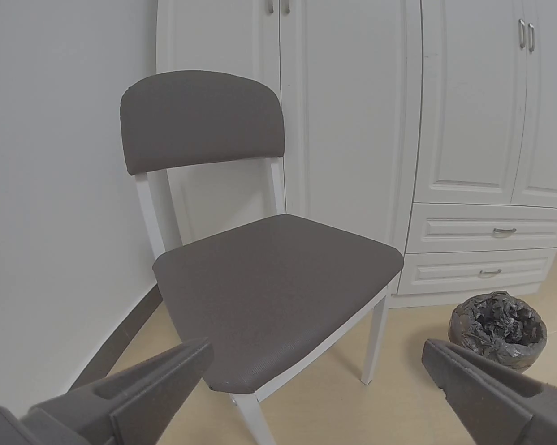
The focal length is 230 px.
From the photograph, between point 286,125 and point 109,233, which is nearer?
point 286,125

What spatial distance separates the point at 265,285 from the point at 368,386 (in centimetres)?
50.1

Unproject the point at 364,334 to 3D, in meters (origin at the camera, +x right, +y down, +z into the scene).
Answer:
(0.291, 0.396, 0.724)

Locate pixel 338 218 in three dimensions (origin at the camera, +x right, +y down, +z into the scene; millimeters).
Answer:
(185, -14, 708)

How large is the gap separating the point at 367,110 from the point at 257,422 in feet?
2.354

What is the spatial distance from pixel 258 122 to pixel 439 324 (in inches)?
35.93

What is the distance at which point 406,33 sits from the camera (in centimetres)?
46.9

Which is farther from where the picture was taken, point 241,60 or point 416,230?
point 416,230

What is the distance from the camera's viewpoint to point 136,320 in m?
0.818

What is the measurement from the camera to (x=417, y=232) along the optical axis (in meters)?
0.674

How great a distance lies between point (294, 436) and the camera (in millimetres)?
440

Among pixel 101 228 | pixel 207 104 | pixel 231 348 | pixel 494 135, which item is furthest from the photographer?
pixel 101 228

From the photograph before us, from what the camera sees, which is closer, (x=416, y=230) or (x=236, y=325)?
(x=236, y=325)

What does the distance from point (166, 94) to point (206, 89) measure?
0.290 feet

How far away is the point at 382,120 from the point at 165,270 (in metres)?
0.642

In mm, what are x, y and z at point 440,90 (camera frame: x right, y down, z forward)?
(447, -387, 507)

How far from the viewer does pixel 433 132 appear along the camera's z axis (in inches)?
21.89

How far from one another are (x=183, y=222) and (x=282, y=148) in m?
0.435

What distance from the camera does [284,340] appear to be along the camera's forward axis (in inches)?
9.46

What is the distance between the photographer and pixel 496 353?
317 mm

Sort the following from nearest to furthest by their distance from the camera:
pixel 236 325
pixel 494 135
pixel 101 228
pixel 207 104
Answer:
1. pixel 236 325
2. pixel 207 104
3. pixel 494 135
4. pixel 101 228

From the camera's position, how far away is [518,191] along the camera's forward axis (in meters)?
0.544

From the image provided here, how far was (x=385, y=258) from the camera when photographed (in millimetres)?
384
